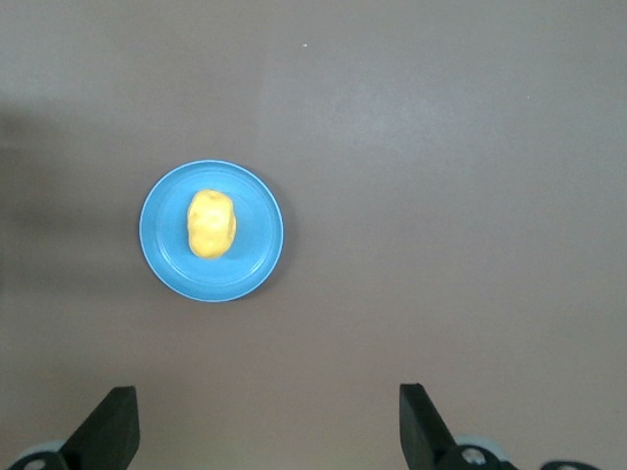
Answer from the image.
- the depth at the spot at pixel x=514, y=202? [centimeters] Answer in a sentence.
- From the lens, the spot at pixel x=514, y=202 is about 63.9 centimetres away.
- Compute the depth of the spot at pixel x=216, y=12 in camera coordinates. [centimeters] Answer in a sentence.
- Along the camera's viewing axis, the spot at pixel x=216, y=12 is 58.3 centimetres out.
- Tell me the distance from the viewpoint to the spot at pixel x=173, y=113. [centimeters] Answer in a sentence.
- In this image, the depth of the spot at pixel x=173, y=113 is roughly 60.3 centimetres.
